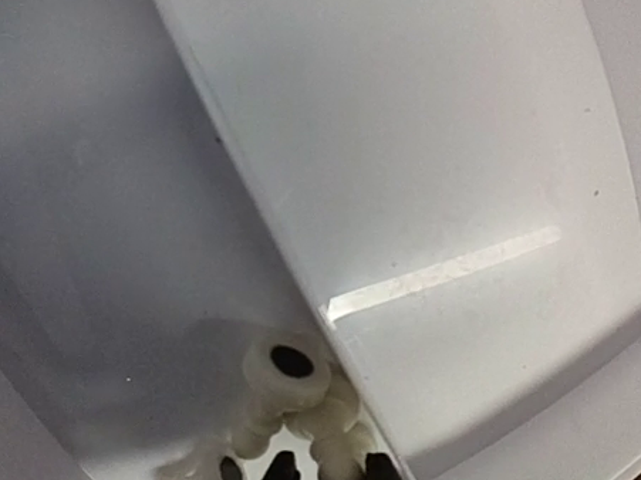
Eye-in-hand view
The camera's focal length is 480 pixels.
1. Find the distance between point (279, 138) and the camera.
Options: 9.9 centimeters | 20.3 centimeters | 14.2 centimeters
9.9 centimeters
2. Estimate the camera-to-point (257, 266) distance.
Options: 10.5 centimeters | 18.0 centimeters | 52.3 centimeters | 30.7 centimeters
10.5 centimeters
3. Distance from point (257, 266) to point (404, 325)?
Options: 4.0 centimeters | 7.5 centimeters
4.0 centimeters
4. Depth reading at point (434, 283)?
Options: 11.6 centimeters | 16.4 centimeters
11.6 centimeters
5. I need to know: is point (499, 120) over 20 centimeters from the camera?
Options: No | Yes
No
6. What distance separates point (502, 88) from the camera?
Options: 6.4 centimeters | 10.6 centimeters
10.6 centimeters
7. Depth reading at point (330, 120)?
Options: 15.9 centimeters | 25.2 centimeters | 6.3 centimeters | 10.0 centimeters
10.0 centimeters
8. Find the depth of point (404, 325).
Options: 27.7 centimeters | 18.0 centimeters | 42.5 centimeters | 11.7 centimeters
11.7 centimeters
